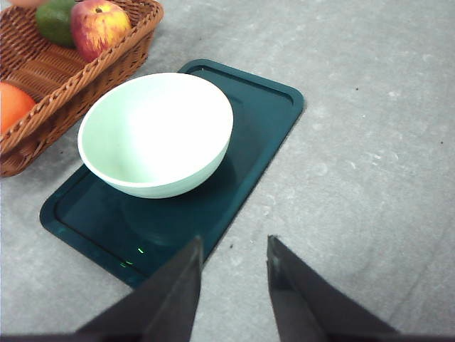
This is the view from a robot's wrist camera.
What is the 3D position of the apple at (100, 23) relative to the camera, given as x, y, z in mm with axes x forward, y left, z up?
(371, 153, 168)
